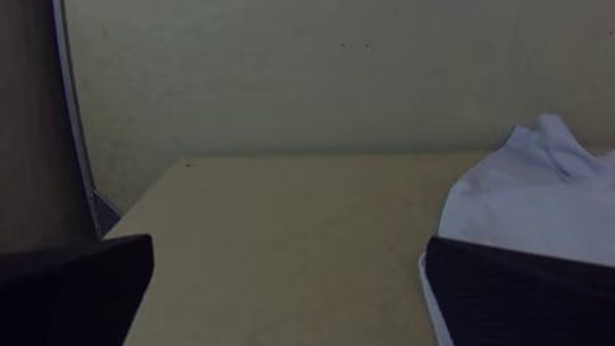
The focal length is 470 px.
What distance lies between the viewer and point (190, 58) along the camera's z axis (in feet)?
1.89

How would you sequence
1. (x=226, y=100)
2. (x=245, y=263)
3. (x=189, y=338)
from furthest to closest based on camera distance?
1. (x=226, y=100)
2. (x=245, y=263)
3. (x=189, y=338)

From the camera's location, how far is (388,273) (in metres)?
0.34

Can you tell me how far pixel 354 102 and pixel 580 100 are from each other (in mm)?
307

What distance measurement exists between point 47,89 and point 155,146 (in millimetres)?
189

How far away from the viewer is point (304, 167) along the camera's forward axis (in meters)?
0.54

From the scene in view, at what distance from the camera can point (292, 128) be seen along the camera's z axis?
600 mm

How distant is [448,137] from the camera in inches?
22.86

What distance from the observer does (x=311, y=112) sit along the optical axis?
58.9 cm

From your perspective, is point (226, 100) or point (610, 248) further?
point (226, 100)

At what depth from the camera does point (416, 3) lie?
1.705 feet

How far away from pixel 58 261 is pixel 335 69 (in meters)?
0.52

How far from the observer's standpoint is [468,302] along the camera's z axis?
8.7 centimetres

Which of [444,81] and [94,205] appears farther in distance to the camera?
[94,205]

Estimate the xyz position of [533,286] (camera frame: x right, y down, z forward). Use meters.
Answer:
(0.036, 0.019, 0.067)

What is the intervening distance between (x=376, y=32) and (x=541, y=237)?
314 mm

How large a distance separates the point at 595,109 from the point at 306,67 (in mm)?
395

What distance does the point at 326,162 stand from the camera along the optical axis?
54.9 centimetres

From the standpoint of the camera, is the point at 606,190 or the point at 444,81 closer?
the point at 606,190

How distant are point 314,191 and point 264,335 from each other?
20.5 cm

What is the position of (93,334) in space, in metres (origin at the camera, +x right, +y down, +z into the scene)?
(-0.038, 0.030, 0.074)

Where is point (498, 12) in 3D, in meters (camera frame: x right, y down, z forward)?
(0.236, -0.191, 0.511)

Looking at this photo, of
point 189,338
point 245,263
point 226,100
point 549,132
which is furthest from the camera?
point 226,100
